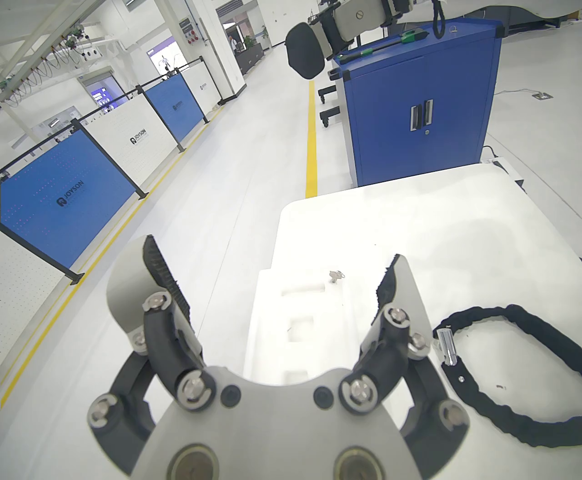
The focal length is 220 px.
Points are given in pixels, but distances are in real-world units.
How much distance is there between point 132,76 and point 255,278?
6.99 metres

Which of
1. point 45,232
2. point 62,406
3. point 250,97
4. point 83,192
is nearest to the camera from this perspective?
point 62,406

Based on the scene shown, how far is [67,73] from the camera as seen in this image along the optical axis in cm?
431.7

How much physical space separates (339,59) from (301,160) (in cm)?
119.4

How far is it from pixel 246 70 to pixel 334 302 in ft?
25.04

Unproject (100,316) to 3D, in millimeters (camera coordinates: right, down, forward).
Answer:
(-1445, 588, 1690)

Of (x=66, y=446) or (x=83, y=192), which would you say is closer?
(x=66, y=446)

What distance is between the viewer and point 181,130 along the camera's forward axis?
4088 millimetres

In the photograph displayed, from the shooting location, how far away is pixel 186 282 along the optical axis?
159.7 cm

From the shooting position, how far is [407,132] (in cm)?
100.6

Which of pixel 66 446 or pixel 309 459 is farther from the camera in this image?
pixel 66 446

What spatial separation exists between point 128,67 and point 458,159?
24.651 ft

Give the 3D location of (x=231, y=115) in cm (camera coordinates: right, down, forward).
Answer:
(-101.0, -274.8, 456.1)

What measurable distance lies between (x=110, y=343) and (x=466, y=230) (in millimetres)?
2010

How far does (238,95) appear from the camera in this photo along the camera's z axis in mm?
5645

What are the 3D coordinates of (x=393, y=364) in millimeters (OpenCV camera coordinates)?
(37, 39, 68)

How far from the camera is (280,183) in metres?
2.03

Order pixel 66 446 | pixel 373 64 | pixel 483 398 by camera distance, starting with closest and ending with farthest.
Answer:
pixel 483 398 → pixel 373 64 → pixel 66 446

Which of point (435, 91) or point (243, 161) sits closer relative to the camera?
point (435, 91)

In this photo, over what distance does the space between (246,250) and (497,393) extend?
1.44 m

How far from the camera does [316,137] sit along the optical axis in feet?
7.87

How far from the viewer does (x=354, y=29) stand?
0.24 m

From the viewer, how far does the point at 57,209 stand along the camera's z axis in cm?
218.6
